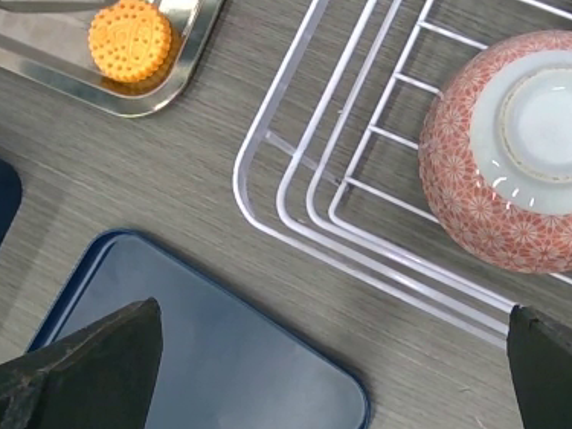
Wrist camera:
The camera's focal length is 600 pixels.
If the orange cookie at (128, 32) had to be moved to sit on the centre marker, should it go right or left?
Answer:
right
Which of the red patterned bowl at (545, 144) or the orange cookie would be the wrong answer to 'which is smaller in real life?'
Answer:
the red patterned bowl
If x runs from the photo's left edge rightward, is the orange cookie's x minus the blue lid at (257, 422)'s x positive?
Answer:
no
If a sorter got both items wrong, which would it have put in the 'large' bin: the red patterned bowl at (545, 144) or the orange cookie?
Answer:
the orange cookie
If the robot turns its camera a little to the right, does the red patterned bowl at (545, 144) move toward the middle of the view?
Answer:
yes
